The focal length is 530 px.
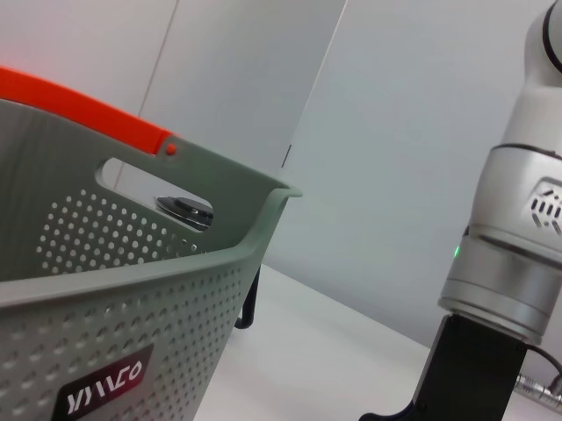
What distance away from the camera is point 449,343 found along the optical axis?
0.363 metres

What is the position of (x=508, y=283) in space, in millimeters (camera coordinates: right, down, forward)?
(150, 45, 346)

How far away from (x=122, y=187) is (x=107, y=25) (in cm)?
17.8

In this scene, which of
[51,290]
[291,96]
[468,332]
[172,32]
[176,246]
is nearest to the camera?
[51,290]

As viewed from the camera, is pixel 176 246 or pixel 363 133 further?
pixel 363 133

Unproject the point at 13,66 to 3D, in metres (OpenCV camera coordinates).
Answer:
(-0.201, -0.114, 0.416)

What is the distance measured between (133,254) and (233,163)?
11.1 cm

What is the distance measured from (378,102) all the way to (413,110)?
0.056 meters

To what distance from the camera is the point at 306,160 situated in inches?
35.44

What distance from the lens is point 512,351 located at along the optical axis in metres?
0.351

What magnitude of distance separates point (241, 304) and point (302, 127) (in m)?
0.589

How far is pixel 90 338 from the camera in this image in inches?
7.78

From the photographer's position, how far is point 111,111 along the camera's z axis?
434 millimetres

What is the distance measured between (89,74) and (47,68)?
0.145 ft

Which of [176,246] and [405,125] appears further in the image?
[405,125]

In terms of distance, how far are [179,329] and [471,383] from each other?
0.678 ft

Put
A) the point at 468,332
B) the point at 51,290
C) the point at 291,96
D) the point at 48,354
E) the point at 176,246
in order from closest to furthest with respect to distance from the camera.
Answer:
the point at 51,290
the point at 48,354
the point at 468,332
the point at 176,246
the point at 291,96

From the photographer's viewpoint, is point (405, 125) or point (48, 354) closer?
point (48, 354)

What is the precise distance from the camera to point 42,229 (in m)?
0.447

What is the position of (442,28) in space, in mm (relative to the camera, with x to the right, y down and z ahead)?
(256, -286, 828)

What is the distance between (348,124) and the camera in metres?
0.876

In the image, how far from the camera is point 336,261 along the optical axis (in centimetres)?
89.3

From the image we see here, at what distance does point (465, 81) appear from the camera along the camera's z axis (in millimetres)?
824
